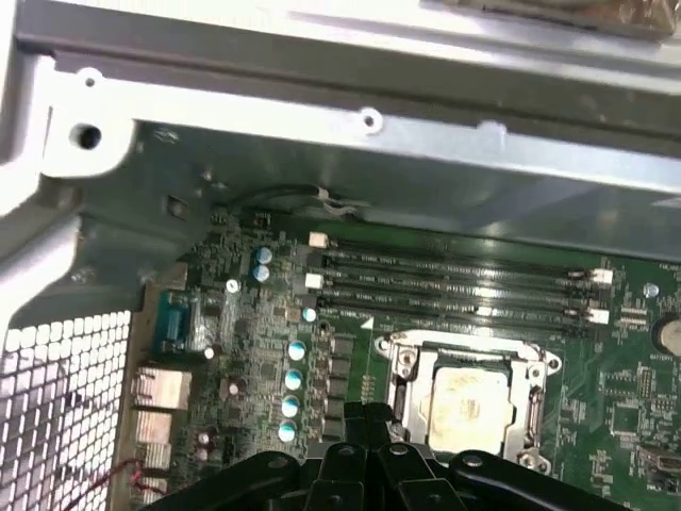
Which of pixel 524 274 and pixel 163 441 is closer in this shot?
pixel 163 441

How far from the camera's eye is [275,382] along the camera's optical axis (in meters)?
0.221

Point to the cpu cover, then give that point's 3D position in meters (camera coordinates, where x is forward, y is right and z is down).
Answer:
(405,366), at (0.219, 0.035, 0.055)

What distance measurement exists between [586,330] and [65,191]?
0.768ft

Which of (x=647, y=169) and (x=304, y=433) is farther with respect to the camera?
(x=304, y=433)

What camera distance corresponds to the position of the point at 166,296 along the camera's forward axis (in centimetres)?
21.2

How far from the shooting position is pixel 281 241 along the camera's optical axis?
0.735 feet

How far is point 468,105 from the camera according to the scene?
7.7cm

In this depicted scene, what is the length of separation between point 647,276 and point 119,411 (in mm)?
279

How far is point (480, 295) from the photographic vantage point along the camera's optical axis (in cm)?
22.6

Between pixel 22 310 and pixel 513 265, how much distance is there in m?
0.214

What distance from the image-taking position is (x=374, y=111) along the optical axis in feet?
0.251

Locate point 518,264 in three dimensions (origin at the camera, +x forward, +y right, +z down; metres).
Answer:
(0.228, 0.098, 0.002)

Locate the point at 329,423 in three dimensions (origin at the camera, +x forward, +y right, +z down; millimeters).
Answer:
(215, -4, 83)

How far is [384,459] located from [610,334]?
18.4cm

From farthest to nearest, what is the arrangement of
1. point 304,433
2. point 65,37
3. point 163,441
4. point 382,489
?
point 304,433
point 163,441
point 382,489
point 65,37

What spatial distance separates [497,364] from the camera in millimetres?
222

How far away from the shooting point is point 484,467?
0.106 metres
